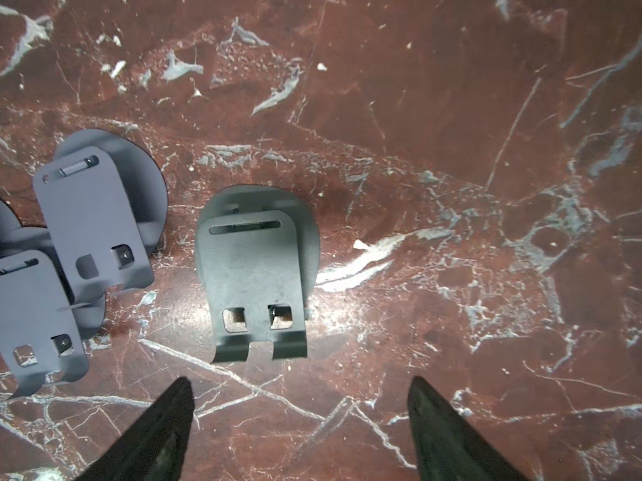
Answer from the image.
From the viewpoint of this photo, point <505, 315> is 7.3 in away.
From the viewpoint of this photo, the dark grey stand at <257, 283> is 6.3 in away.
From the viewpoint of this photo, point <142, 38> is 5.9 in away.
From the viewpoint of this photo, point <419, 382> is 3.7 in away.
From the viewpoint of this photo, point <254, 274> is 6.3 in away.
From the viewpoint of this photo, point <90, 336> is 7.4 in away.
